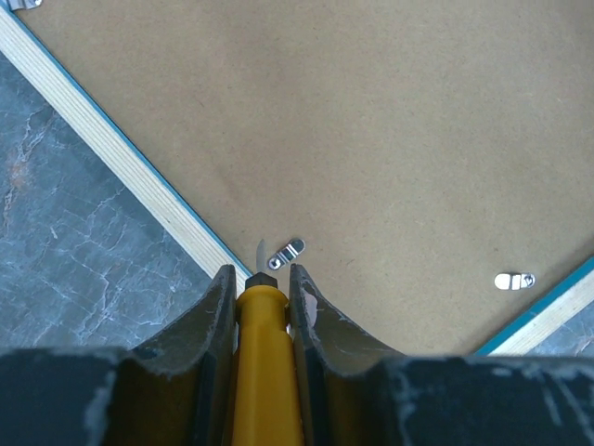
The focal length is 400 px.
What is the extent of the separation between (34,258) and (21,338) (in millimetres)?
48

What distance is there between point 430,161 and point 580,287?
11.1 centimetres

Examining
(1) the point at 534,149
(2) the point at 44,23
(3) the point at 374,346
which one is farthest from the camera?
(1) the point at 534,149

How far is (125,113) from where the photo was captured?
200mm

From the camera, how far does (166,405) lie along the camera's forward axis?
0.103 ft

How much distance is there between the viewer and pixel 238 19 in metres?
0.199

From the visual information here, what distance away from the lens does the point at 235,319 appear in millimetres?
93

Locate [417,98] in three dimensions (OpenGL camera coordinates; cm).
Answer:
(6.2, 6.5, -21.2)

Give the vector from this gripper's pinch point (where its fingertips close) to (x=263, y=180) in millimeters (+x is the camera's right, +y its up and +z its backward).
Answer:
(-6, 41, -62)

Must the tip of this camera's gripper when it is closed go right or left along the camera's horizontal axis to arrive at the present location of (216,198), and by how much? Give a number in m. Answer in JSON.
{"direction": "left", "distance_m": 0.031}

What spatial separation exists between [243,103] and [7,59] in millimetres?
126

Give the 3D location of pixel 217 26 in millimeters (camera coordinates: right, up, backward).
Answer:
(-40, 98, -199)

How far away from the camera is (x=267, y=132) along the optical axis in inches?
8.18

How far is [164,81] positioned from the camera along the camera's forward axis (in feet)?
0.655

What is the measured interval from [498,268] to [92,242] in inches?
8.95

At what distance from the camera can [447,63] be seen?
0.694 feet

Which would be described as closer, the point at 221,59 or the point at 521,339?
the point at 221,59

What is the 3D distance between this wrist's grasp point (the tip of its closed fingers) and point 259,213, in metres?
0.070

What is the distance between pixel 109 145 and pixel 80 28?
60 millimetres

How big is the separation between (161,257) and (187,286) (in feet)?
0.072

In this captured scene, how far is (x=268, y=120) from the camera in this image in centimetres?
20.7

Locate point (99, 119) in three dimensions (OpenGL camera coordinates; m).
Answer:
(-0.099, 0.052, -0.194)

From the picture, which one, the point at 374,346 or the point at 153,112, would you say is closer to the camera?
the point at 374,346

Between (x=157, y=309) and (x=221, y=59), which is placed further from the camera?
(x=157, y=309)

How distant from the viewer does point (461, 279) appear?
23.0cm

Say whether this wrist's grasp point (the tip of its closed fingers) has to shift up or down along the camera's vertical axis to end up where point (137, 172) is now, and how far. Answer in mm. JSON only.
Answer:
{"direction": "up", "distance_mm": 44}

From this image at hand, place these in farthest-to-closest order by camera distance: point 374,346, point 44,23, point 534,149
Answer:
point 534,149, point 44,23, point 374,346
